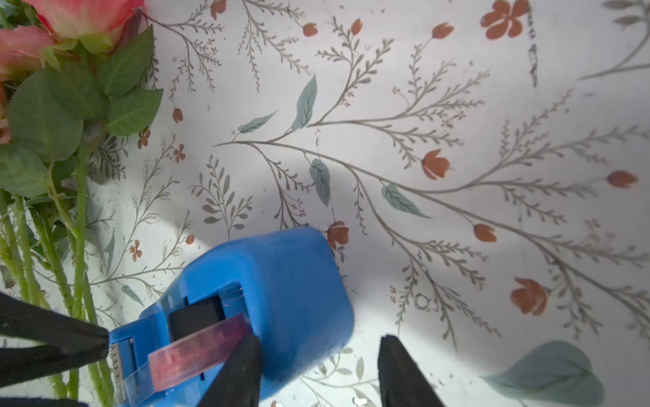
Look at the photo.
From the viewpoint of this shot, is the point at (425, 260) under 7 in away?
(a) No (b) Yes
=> b
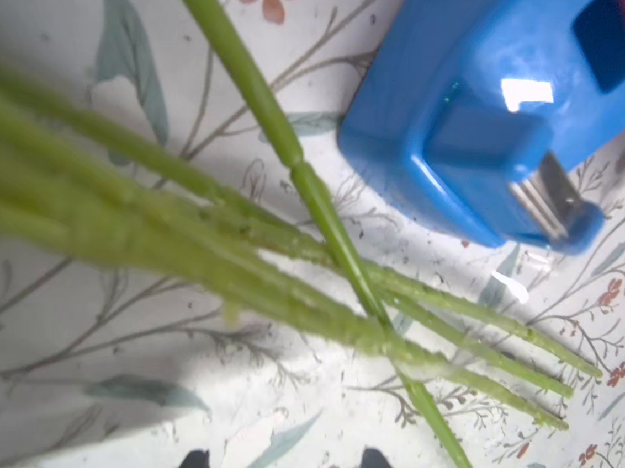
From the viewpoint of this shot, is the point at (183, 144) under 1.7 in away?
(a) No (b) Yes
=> a
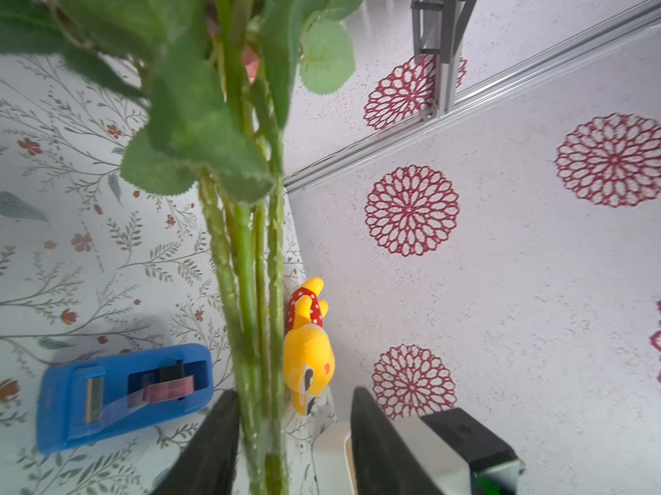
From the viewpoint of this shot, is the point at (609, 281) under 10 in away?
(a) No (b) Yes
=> a
